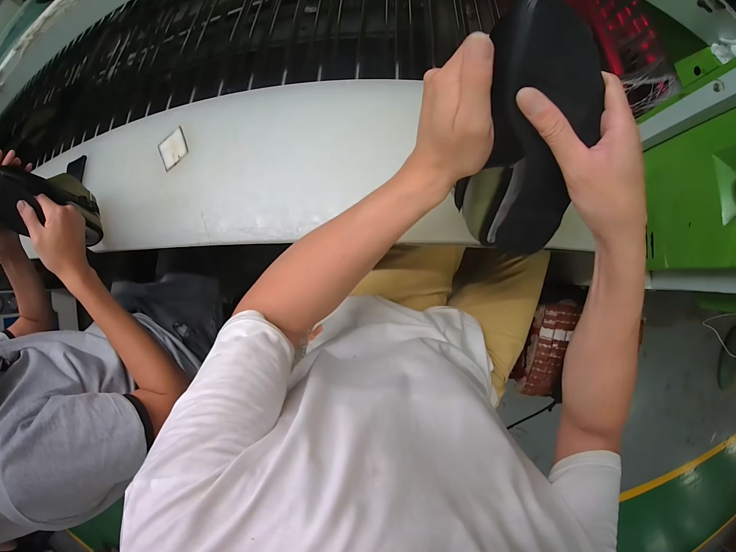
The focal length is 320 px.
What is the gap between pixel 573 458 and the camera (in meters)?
0.248

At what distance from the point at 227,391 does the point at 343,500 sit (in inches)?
4.79

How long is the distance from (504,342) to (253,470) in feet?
1.611

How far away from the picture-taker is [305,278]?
0.304m

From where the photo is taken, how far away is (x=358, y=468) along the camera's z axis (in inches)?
7.82

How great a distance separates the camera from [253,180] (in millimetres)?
404

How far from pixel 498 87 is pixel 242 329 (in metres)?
0.296

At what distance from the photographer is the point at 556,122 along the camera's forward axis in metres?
0.174

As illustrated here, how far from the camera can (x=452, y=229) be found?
420 millimetres

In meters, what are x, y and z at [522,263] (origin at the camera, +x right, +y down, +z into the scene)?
(0.301, -0.027, 0.573)

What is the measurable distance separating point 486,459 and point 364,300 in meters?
0.302

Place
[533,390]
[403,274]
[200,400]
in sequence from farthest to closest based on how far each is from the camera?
[533,390] → [403,274] → [200,400]

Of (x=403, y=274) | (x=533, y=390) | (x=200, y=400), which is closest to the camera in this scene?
(x=200, y=400)

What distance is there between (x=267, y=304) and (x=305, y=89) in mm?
310

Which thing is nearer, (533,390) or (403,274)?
(403,274)

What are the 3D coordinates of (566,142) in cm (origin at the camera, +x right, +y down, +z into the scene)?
(13.5, -9.5, 17.6)

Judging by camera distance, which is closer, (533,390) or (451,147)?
(451,147)

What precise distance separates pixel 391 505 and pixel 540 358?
565 millimetres

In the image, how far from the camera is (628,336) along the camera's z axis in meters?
0.210

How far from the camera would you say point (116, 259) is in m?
0.681

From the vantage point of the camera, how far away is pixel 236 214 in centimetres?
40.6

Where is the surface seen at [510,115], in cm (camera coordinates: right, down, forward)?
(10.1, -11.8, 19.4)
